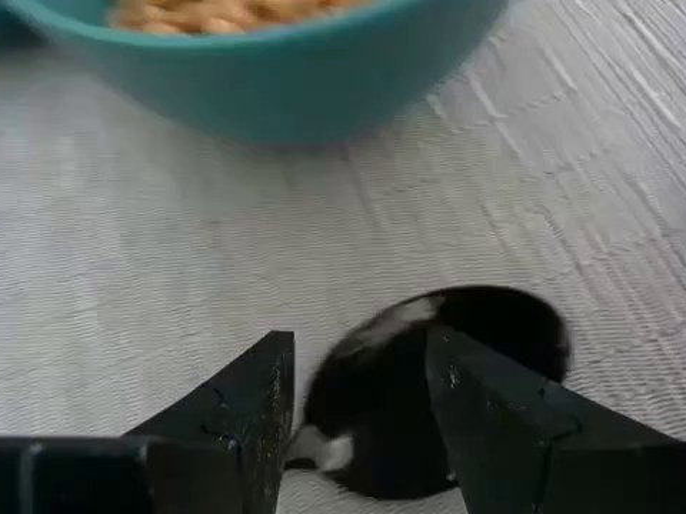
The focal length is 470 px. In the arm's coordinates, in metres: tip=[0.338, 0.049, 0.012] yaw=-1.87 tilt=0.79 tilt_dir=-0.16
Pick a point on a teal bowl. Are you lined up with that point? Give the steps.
Teal bowl: at (295, 84)
Going straight down, the gripper lands at: (369, 358)
Error right in the picture ≈ -0.010 m
Error up in the picture ≈ 0.041 m
Picture right, in the arm's axes = (cos(yaw), sin(yaw)) = (cos(-1.87), sin(-1.87)) = (-0.295, -0.956)
Picture up, in the arm's axes = (-sin(yaw), cos(yaw)) = (0.956, -0.295)
Move = error right · picture right + error up · picture up = -0.010 · (-0.295, -0.956) + 0.041 · (0.956, -0.295) = (0.042, -0.003) m
Goal = tip + move = (0.338, 0.049) + (0.042, -0.003) = (0.380, 0.046) m
Distance to move = √(0.042² + (-0.003)²) = 0.042 m
Lined up (within 0.02 m)? 0.042 ≥ 0.02, so no
